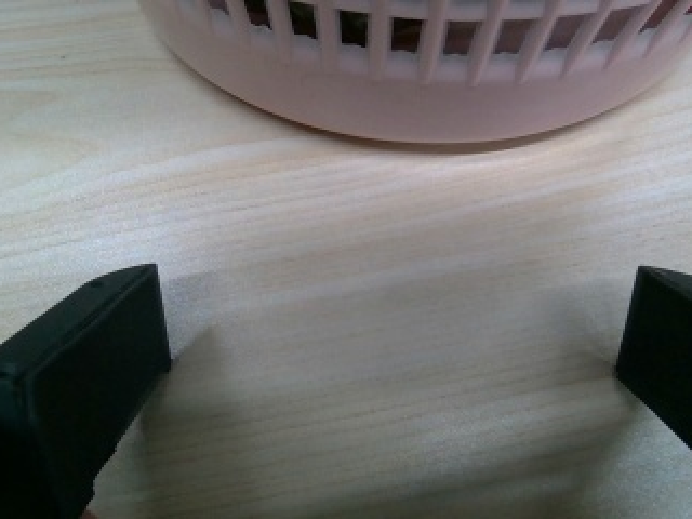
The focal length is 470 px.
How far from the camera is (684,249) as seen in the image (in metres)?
0.116

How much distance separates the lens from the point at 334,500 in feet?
0.306

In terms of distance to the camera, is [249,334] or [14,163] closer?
[249,334]

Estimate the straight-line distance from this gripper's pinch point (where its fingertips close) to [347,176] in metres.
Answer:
0.034

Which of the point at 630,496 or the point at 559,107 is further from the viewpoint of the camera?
the point at 559,107

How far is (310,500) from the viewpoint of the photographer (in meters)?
0.093

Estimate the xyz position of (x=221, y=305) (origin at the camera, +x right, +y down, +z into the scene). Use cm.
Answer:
(-2.9, 1.1, 11.1)

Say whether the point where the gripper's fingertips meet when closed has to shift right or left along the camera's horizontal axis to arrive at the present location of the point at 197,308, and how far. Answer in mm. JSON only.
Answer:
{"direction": "left", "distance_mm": 45}

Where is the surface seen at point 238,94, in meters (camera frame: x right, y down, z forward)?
(-0.029, -0.045, 0.129)

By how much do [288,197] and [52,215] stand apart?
6.1cm

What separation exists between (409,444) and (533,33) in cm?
8.9

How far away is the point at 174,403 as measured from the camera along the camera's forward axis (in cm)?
10.1

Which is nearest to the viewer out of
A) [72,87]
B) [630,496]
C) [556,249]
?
[630,496]

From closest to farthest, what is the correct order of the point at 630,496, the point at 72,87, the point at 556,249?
the point at 630,496 → the point at 556,249 → the point at 72,87

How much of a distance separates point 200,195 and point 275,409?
59 mm

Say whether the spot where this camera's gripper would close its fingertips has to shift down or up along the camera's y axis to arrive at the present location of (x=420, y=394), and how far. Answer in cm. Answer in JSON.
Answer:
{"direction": "down", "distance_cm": 2.2}

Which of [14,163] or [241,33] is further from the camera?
[14,163]

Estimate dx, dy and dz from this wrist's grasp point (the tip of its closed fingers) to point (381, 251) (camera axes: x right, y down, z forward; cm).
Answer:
(-0.2, -0.9, 0.2)

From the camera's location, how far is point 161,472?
0.096 meters

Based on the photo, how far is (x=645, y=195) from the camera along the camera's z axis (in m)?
0.122

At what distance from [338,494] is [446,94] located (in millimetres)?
90

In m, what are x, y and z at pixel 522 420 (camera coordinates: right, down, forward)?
(0.037, 0.034, 0.099)

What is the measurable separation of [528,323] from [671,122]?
7.8 centimetres

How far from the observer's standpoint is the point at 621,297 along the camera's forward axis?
4.37 inches

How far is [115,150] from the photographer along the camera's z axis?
13.0 centimetres

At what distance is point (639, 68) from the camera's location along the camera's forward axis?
115 mm

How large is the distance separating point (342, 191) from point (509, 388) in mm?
63
